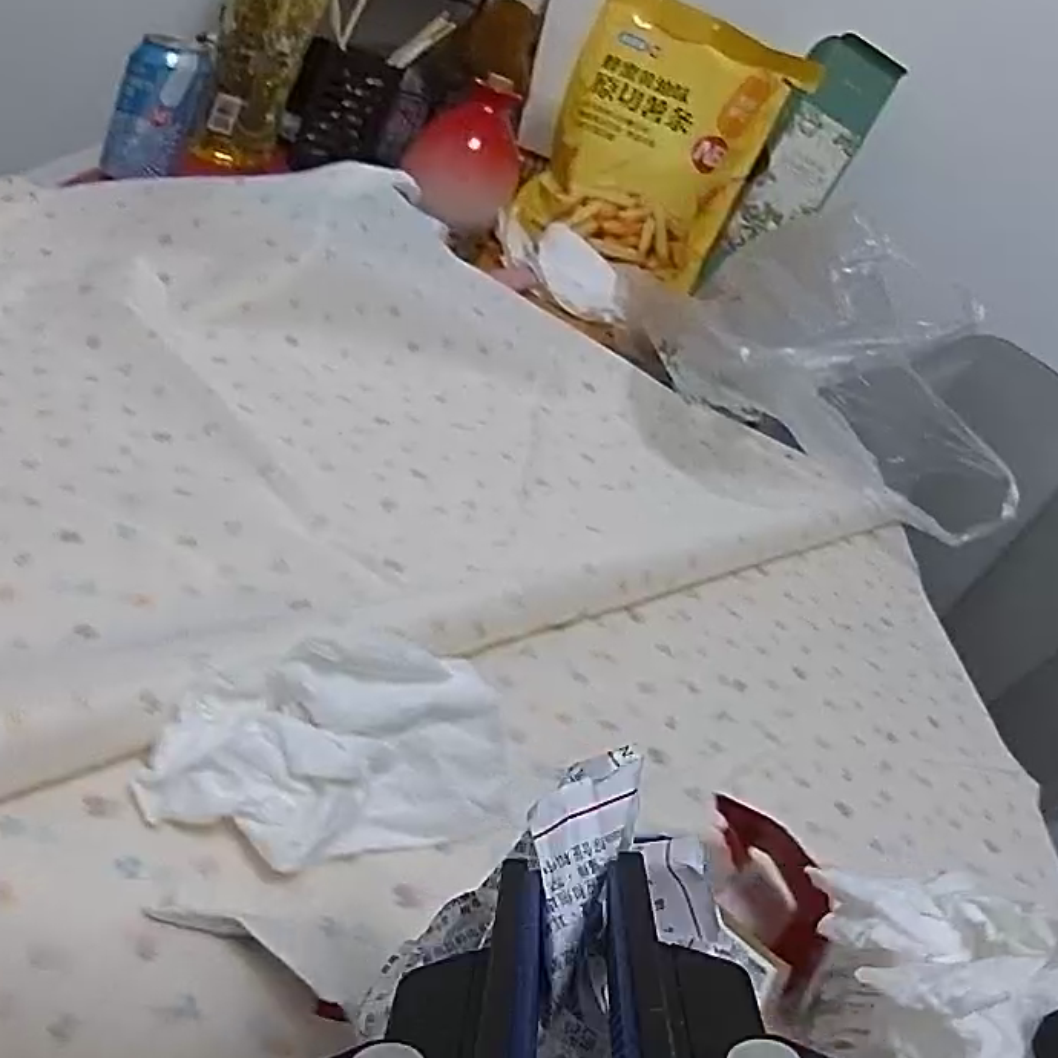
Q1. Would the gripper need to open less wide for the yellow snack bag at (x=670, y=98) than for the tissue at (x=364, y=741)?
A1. No.

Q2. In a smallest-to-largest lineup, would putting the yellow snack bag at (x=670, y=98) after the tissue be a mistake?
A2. No.

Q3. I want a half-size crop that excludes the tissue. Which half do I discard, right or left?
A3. Left.

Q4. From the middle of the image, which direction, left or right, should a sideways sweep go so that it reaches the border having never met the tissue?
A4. Right.

